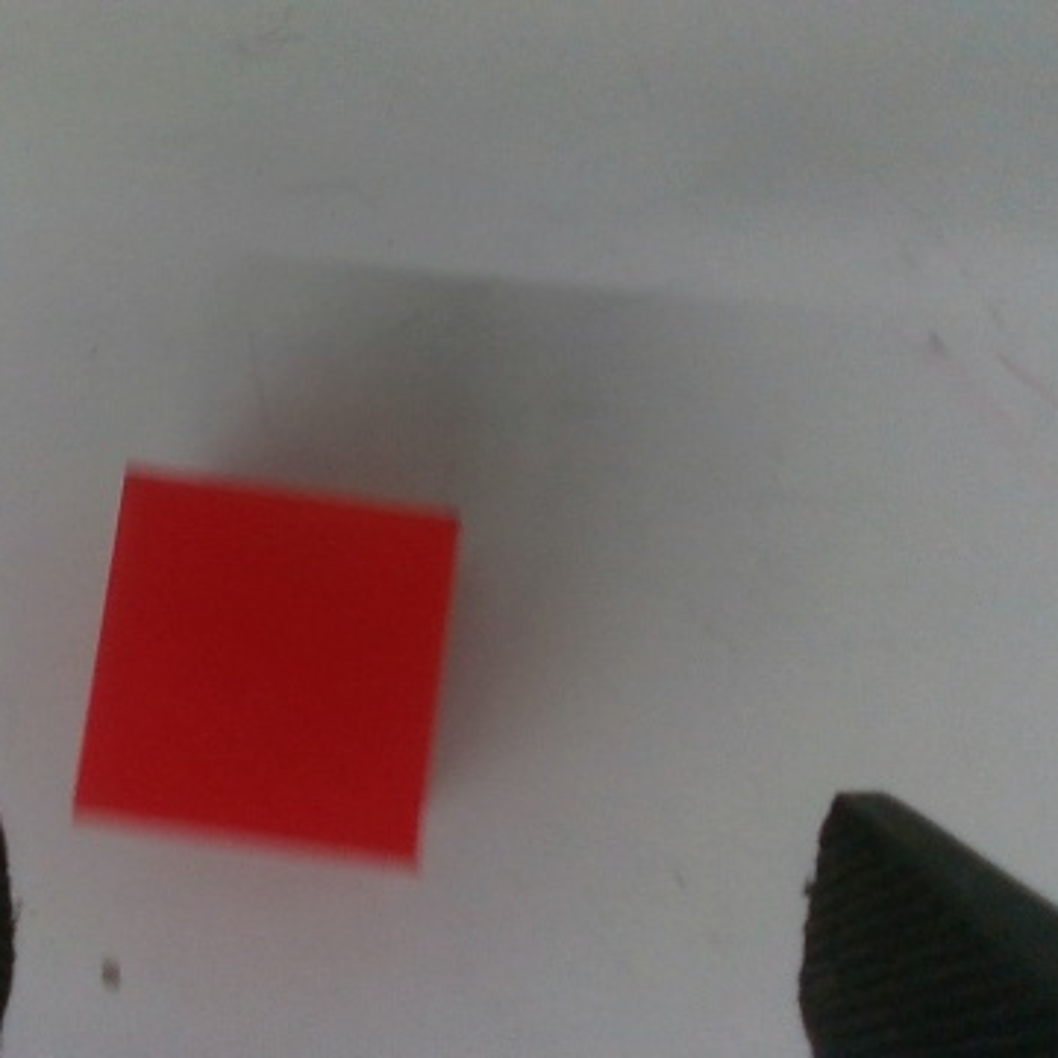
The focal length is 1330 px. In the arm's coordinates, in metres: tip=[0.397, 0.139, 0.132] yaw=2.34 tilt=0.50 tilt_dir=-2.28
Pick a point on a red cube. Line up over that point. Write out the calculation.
Red cube: at (271, 662)
Spot straight below the gripper: (407, 820)
Offset right in the picture ≈ -0.019 m
Offset up in the picture ≈ 0.022 m
Picture right, in the arm's axes = (cos(yaw), sin(yaw)) = (cos(2.34), sin(2.34)) = (-0.696, 0.718)
Picture up, in the arm's axes = (-sin(yaw), cos(yaw)) = (-0.718, -0.696)
Move = offset right * picture right + offset up * picture up = -0.019 * (-0.696, 0.718) + 0.022 * (-0.718, -0.696) = (-0.003, -0.029) m
Target = tip + move = (0.397, 0.139) + (-0.003, -0.029) = (0.394, 0.110) m
Length of the move = sqrt((-0.003)^2 + (-0.029)^2) = 0.029 m
Lined up already (within 0.02 m)? 0.029 >= 0.02, so no
